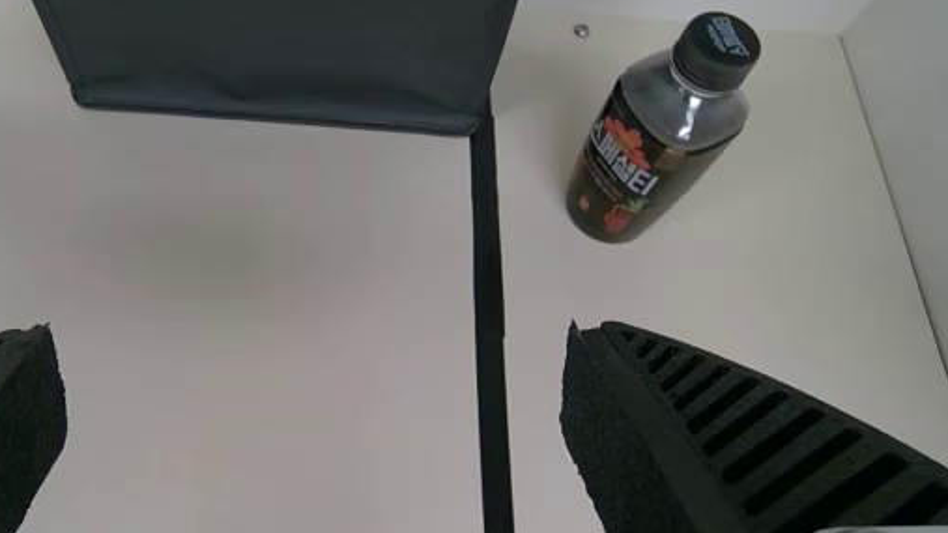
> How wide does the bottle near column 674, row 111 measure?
The real width of the bottle near column 674, row 111 is roughly 70mm.
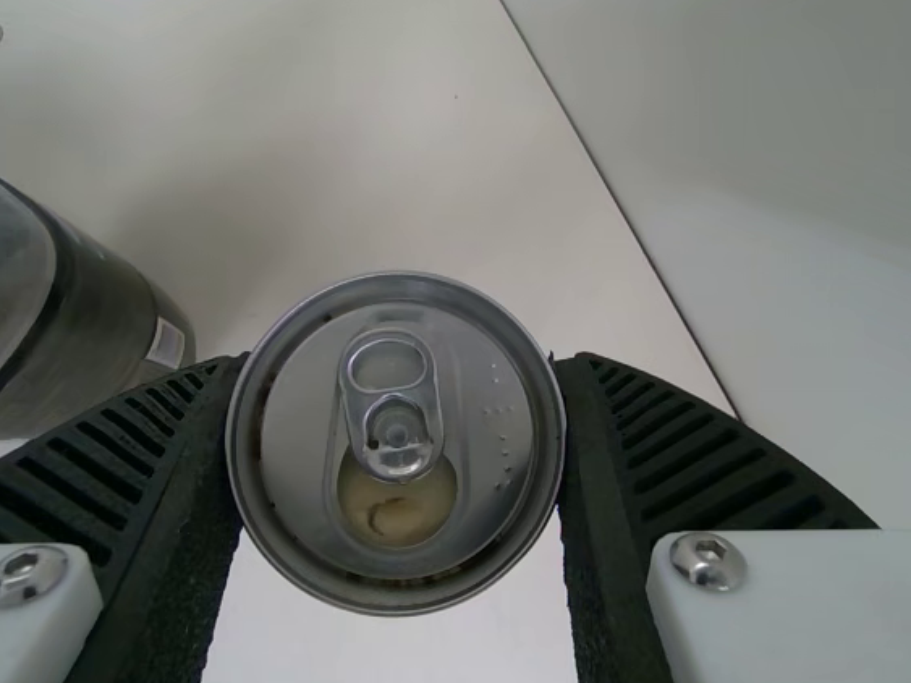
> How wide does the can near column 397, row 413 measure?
The real width of the can near column 397, row 413 is roughly 51mm.
